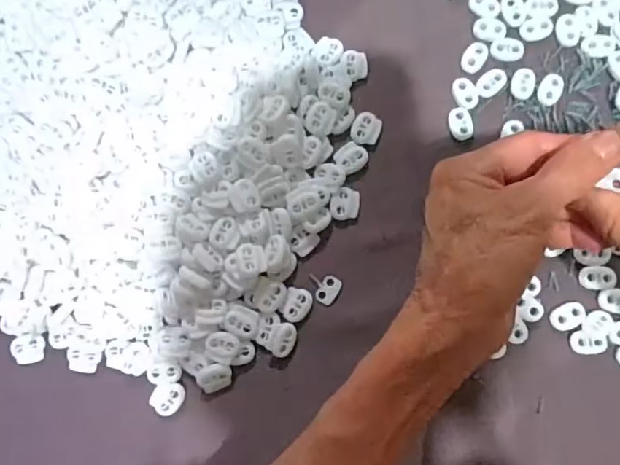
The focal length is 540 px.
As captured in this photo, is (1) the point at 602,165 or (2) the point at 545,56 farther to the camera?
(2) the point at 545,56

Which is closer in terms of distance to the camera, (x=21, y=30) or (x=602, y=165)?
(x=602, y=165)

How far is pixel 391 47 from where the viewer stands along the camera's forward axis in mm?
376

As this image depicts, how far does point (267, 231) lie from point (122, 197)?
9.5cm

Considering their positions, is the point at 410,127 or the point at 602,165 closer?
the point at 602,165

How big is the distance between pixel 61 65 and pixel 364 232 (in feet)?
0.741

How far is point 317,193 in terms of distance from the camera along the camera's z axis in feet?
1.148

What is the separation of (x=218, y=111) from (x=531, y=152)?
0.617ft

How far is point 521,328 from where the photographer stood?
13.59 inches

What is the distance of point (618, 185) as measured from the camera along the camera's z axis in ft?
0.806

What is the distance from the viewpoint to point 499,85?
0.364m

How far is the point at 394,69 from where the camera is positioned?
37.5cm

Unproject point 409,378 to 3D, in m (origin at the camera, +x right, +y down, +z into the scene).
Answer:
(0.043, 0.063, 0.231)

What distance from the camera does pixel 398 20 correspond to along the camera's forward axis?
0.377 m

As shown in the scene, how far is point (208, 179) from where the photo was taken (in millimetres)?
345

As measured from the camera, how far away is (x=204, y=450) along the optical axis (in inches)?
13.72

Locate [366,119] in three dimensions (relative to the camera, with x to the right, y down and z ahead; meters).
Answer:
(0.038, -0.077, 0.366)

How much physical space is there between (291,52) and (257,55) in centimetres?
2.4

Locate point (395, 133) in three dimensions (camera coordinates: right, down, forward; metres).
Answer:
(0.059, -0.067, 0.367)

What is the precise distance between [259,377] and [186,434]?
0.193 feet

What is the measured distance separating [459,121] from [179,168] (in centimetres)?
18.9
